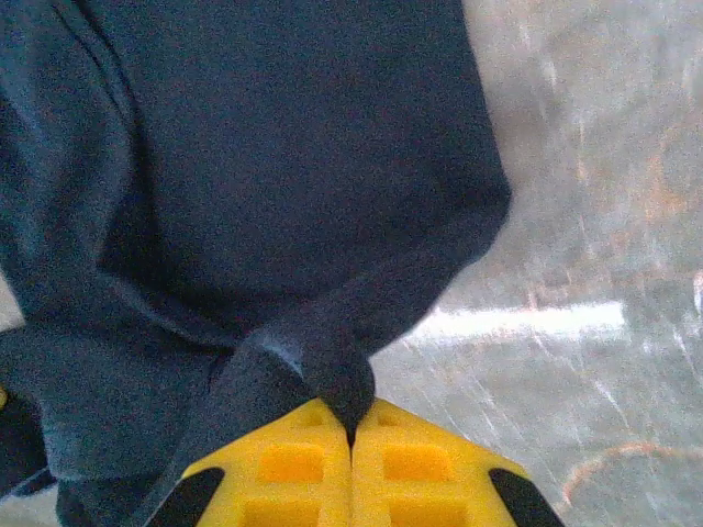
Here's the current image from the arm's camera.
Looking through the camera, pixel (671, 92) is about 12 centimetres away.
The camera sees pixel (163, 299) at a depth of 20 centimetres.
From the lens, pixel (666, 254) is about 13 centimetres away.
